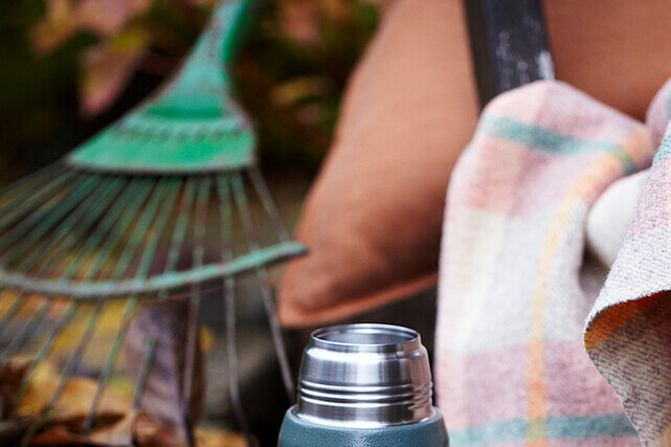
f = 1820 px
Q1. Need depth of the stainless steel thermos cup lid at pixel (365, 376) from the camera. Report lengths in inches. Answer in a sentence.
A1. The distance between the lens and the stainless steel thermos cup lid at pixel (365, 376) is 35.8 inches.

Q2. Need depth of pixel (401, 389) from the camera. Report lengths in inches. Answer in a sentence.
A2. The distance between the lens and pixel (401, 389) is 36.1 inches.

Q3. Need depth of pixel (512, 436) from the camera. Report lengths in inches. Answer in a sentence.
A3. The distance between the lens and pixel (512, 436) is 40.0 inches.

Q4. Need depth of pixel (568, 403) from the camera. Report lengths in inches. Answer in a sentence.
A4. The distance between the lens and pixel (568, 403) is 39.6 inches.

